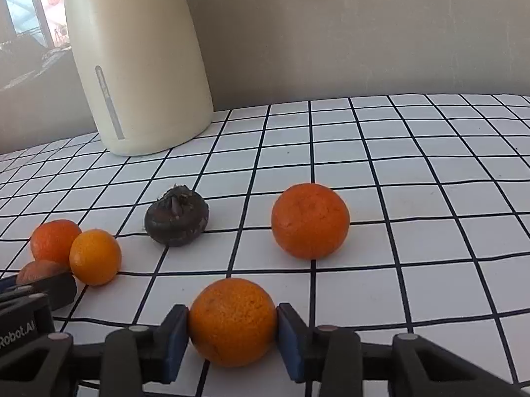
Q1. If a function returns true when its first argument is farther from the camera, does `check(the orange seen at [233, 315], the dark fruit seen at [175, 219])` return true?
A: no
B: yes
A1. A

Q2. With x counting up from the image's left edge, would assigning the orange seen at [233, 315]'s x to the cream thermos jug by mistake give an x that is too small or too large?
A: too small
B: too large
A2. B

Q3. To slide the orange seen at [233, 315] until it touches the cream thermos jug, which way, right or left, must the orange seen at [233, 315] be pushed as seen in the image?
A: right
B: left
A3. B

Q4. Would the lens need a longer focus distance for the orange seen at [233, 315] than for the cream thermos jug?
A: no
B: yes
A4. A

